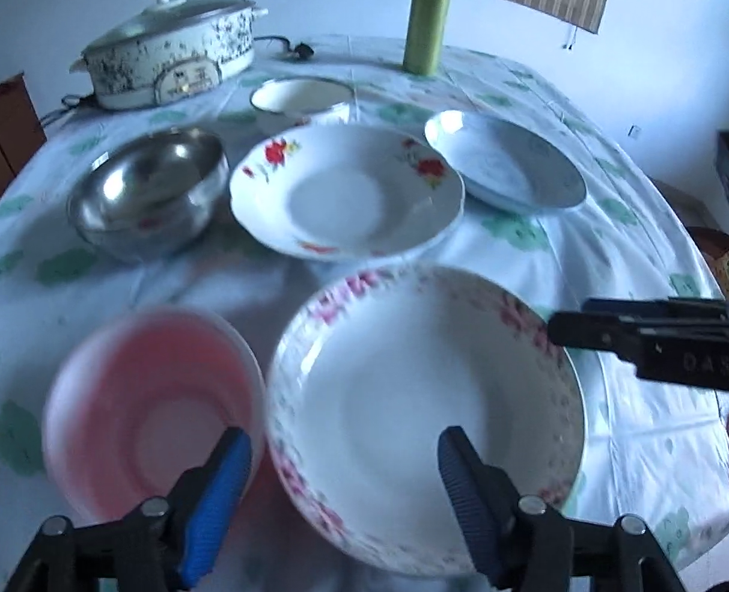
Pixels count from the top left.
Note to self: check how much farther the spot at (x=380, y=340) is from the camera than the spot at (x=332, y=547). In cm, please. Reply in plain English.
by 7.0 cm

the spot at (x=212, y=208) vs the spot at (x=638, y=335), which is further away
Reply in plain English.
The spot at (x=212, y=208) lies farther out.

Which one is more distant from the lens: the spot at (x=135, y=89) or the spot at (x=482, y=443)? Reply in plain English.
The spot at (x=135, y=89) is the more distant one.

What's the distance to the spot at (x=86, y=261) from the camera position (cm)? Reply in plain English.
Close to 24.1 cm.

